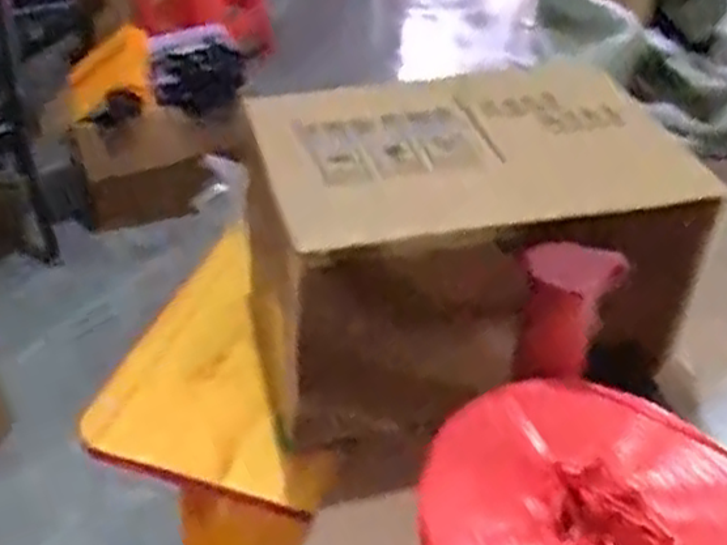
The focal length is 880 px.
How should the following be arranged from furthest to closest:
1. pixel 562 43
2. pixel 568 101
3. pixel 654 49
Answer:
pixel 654 49 > pixel 562 43 > pixel 568 101

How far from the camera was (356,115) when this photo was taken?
0.897m

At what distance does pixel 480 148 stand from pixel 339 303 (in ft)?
0.777

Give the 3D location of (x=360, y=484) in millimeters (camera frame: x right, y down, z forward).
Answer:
(-3, 210, 869)

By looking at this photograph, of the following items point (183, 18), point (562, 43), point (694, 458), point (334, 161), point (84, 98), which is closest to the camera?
point (694, 458)

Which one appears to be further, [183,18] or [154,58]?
[183,18]

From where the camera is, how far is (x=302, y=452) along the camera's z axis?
2.926 ft

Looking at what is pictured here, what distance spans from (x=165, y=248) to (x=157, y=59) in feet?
1.501

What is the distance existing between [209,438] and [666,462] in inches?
17.64

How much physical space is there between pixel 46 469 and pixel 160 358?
975 mm

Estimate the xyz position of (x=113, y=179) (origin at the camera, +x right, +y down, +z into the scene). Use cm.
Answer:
(-67.4, -25.0, 235.6)

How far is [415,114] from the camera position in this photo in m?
0.910

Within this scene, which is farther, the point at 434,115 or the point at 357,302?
the point at 434,115

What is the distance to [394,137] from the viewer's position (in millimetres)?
886

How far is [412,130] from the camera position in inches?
35.45

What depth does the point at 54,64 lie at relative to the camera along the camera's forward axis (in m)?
2.288

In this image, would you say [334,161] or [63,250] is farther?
[63,250]

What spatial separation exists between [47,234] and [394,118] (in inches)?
69.09

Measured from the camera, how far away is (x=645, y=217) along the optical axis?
814mm

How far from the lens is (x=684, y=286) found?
2.915ft

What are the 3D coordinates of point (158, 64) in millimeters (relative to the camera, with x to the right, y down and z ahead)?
(-483, -491, 2083)

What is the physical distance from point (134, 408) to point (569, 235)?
47.6 cm

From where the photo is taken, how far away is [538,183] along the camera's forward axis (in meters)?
0.994
